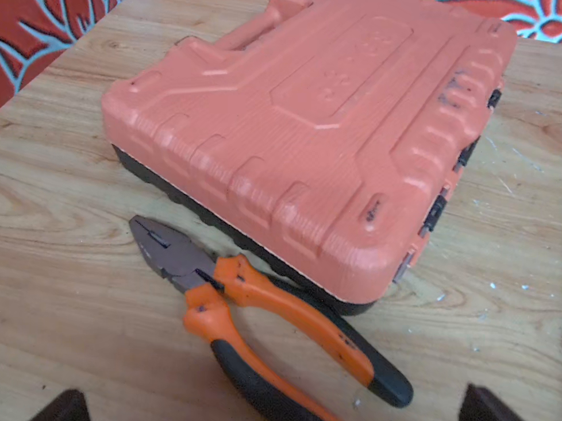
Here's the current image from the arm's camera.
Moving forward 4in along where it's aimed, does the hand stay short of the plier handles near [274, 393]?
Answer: No
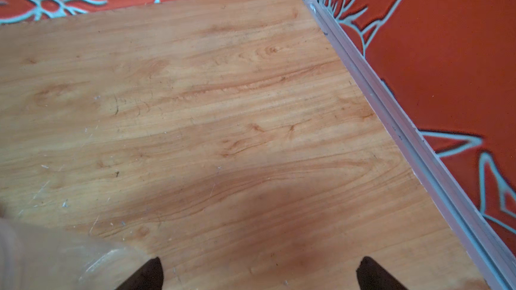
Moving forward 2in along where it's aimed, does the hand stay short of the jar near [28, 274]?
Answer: No
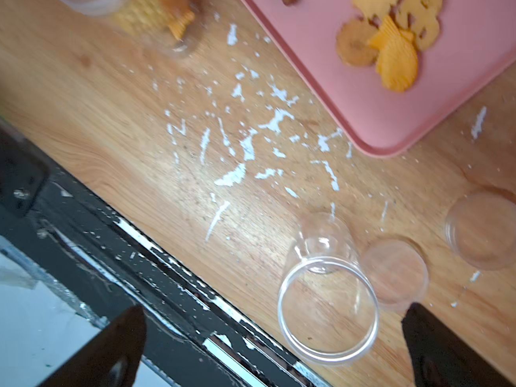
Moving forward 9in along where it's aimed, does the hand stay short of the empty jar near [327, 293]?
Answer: No
